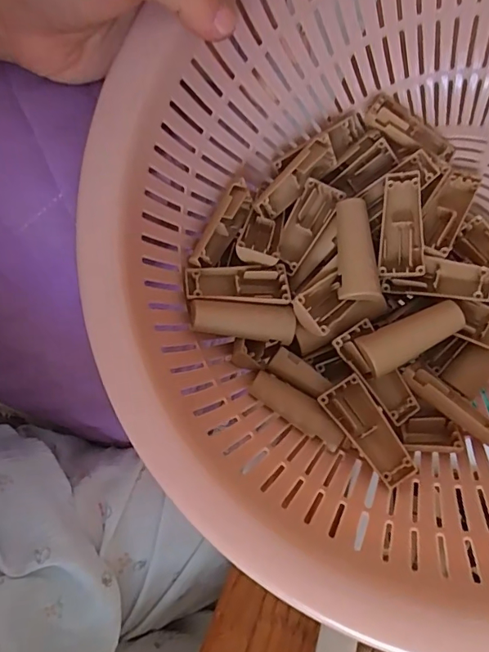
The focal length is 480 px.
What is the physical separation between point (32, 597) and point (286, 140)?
1.159 feet

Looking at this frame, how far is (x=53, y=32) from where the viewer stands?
18.9 centimetres

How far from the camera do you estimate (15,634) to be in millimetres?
340

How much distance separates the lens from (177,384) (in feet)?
0.659

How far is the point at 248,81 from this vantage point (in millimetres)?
229

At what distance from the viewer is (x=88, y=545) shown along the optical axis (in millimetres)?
369

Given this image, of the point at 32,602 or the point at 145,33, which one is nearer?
the point at 145,33

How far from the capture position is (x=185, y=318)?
0.736 feet

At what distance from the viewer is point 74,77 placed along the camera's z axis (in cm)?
21.5

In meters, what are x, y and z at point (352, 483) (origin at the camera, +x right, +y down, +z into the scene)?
(0.048, 0.070, 0.216)

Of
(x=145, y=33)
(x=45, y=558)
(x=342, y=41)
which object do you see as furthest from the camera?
(x=45, y=558)

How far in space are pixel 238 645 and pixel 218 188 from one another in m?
0.309

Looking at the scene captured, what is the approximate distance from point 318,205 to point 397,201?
0.039 metres

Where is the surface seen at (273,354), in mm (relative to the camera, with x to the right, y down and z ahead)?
(14, 14, 235)

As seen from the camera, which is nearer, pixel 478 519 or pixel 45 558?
pixel 478 519

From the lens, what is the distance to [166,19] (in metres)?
0.176

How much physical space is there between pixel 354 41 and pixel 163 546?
36.2 cm

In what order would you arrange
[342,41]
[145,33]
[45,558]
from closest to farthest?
[145,33] < [342,41] < [45,558]

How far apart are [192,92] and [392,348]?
144mm

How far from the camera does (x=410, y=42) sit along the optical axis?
23.5 centimetres

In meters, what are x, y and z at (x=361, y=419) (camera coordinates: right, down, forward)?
(0.055, 0.043, 0.226)

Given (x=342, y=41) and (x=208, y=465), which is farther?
(x=342, y=41)

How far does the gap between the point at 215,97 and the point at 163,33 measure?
45 mm
